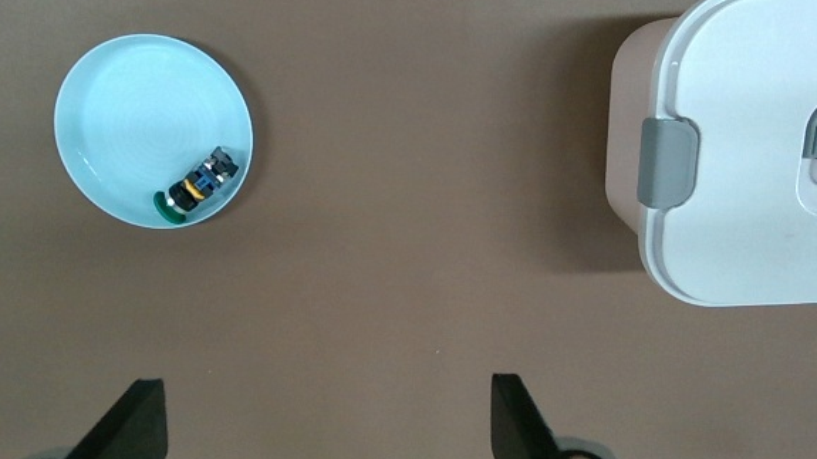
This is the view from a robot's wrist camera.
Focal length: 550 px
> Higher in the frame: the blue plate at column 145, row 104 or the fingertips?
The blue plate at column 145, row 104
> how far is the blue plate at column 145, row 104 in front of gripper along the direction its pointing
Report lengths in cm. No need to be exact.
37 centimeters
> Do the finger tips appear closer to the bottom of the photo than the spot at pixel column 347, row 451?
No
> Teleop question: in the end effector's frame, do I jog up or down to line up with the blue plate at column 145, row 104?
Up
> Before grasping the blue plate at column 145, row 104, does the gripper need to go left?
Yes
